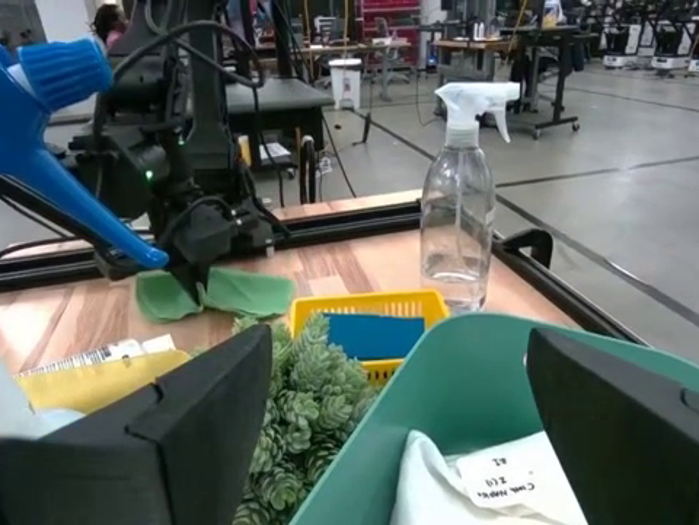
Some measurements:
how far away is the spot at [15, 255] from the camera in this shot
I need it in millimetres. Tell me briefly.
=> 727 mm from the camera.
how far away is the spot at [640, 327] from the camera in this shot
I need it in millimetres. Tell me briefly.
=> 1948 mm from the camera.
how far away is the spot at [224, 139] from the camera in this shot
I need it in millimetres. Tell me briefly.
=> 637 mm from the camera.
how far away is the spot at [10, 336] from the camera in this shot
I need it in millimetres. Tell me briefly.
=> 561 mm from the camera.
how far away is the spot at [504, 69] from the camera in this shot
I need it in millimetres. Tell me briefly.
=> 5161 mm from the camera.
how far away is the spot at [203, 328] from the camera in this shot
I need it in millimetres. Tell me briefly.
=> 555 mm from the camera.
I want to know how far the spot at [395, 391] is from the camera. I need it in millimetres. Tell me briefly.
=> Somewhere near 285 mm.
